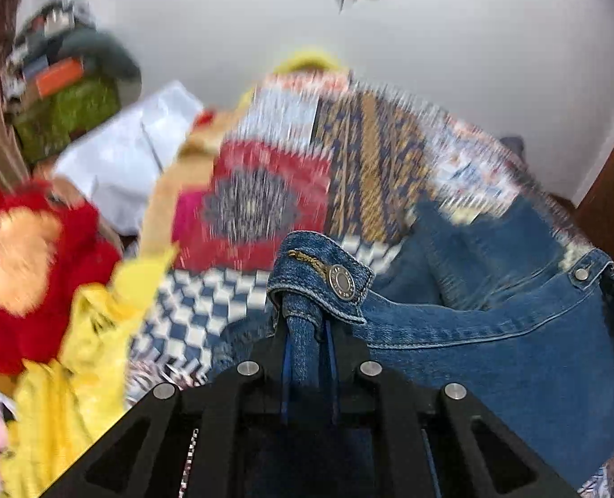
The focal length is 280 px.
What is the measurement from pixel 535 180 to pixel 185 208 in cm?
67.7

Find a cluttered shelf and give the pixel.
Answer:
(63, 88)

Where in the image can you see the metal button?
[344,280]

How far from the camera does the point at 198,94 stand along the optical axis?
44.04 inches

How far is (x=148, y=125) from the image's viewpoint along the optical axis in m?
0.52

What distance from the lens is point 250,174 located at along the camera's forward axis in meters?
0.34

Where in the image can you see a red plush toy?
(27, 263)

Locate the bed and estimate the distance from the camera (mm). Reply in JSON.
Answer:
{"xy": [367, 164], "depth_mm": 361}

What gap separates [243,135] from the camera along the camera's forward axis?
0.35 meters

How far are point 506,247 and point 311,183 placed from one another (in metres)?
0.24

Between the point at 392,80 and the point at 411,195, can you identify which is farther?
the point at 392,80

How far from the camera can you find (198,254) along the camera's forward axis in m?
0.27

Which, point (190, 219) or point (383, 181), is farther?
point (383, 181)

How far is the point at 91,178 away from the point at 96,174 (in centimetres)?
1.6

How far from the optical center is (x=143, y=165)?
0.46m

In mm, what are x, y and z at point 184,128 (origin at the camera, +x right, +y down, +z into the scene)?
(-277, -273, 536)

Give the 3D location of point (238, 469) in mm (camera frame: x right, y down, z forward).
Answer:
(-14, 47, 43)

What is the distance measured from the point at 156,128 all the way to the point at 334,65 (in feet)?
2.78

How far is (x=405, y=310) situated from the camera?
0.461ft

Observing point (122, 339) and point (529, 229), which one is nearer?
point (122, 339)

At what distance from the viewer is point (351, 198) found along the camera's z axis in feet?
1.10
